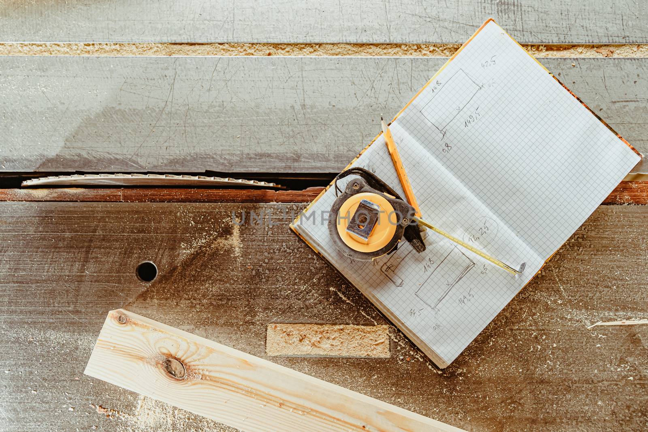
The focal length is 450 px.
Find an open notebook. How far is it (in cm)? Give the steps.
Location: (480, 191)
Edge pixels: (392, 320), (553, 77)
Size in the image = √((553 − 392)² + (320 − 77)²) = 291 px
True size ≈ 30.4 cm
Distance from the camera = focal length × true size / size in the image = 450 × 30.4 / 291 = 47.0 cm
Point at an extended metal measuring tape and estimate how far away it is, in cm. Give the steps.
Location: (380, 220)
Edge pixels: (333, 203), (520, 273)
Size in the image = √((520 − 333)² + (273 − 203)²) = 200 px
True size ≈ 19.0 cm
Distance from the camera = focal length × true size / size in the image = 450 × 19.0 / 200 = 42.8 cm
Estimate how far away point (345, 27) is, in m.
0.538
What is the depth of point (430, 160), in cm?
47.1
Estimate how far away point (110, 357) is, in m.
0.446
